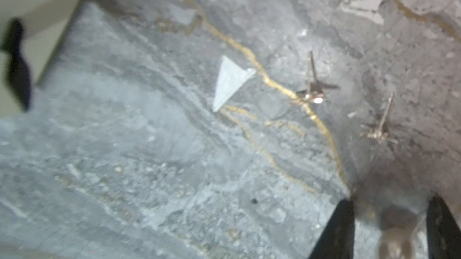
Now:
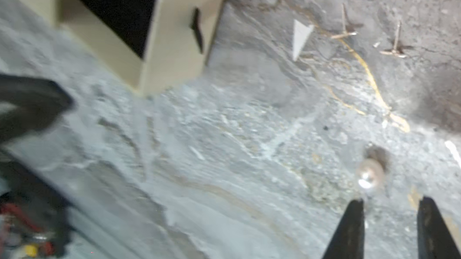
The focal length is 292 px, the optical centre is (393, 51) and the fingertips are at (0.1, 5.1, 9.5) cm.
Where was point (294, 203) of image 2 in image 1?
out of view
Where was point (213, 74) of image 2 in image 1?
[52, 104]
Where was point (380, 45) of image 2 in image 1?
[356, 116]
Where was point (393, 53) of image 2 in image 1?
[375, 130]
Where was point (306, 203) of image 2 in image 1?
out of view
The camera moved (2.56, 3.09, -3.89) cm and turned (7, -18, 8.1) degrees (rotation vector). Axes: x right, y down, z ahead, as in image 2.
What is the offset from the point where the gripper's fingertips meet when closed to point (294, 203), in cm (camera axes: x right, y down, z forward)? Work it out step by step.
Match in image 1: out of view, so can't triangulate
Estimated depth ≈ 16.4 cm
Right of the camera ≈ -5.6 cm
Down from the camera ≈ 8.0 cm
From the fingertips = (right, down, depth) - fingertips = (-5.6, 8.0, 16.4) - (0.1, 5.1, 9.5) = (-5.7, 2.9, 6.9) cm
Between the fingers? no
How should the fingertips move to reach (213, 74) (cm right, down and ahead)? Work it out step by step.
Match in image 1: (52, 104)
Lens distortion: small
Corrected for the turn = (52, 104) rotated by (-7, 18, -8.1) degrees = (217, 157)
Parallax in y = 157 - 74 = 83 px
Pixels from centre = 157 - 51 = 106 px
Depth = (focal length × move down - pixels from centre × move ahead) / parallax = (292 × 3.09 - 106 × (-3.89)) / 83 = (902.28 - (-412.34)) / 83 = 1314.62 / 83 = 15.8 cm
Right of the camera = (x - centre x) × depth / focal length = (213 - 393) × 15.8 / 292 = -9.7 cm
Down from the camera = (y - centre y) × depth / focal length = (74 - 51) × 15.8 / 292 = 1.2 cm
From the fingertips = (right, down, depth) - fingertips = (-9.7, 1.2, 15.8) - (0.1, 5.1, 9.5) = (-9.8, -3.9, 6.3) cm
Between the fingers? no
